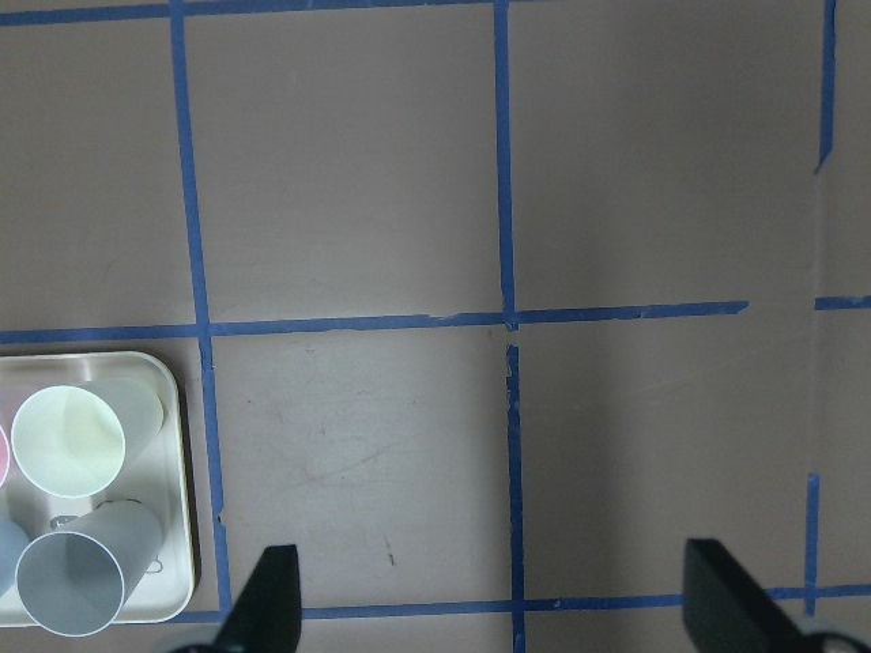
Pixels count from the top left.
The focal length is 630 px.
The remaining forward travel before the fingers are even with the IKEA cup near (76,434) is 31.0 cm.
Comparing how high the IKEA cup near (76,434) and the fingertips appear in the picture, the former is higher.
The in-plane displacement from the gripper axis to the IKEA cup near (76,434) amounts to 28.6 cm left and 5.5 cm down.
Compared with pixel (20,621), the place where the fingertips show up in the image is higher.
